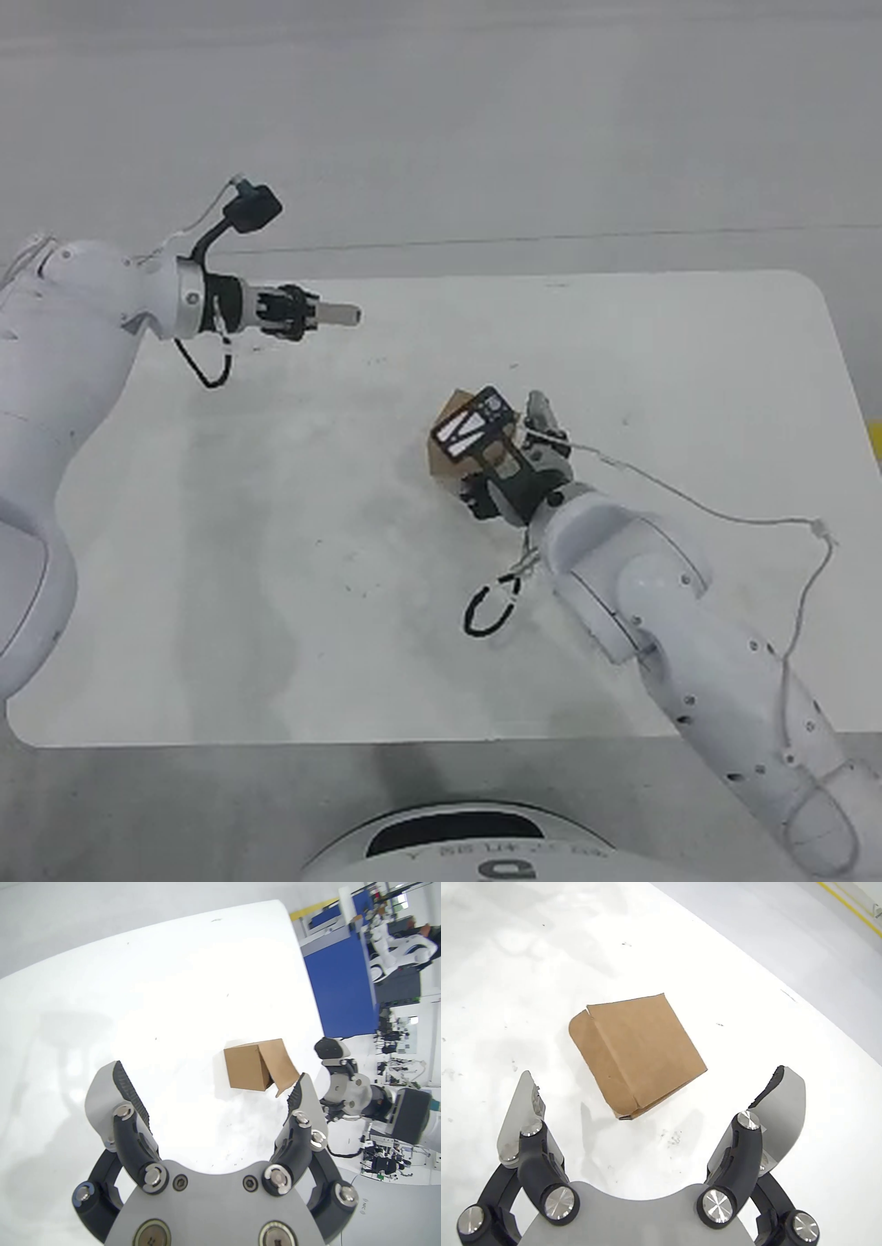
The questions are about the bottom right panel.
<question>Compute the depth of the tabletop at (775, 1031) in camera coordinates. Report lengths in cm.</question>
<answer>32.5 centimetres</answer>
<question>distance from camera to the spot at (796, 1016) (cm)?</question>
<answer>34.6 centimetres</answer>
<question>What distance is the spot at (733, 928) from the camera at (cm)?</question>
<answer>134.0 centimetres</answer>
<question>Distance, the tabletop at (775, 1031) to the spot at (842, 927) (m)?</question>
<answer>2.233 metres</answer>
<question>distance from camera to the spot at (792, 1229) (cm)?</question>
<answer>7.0 centimetres</answer>
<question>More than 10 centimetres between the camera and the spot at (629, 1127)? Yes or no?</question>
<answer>yes</answer>
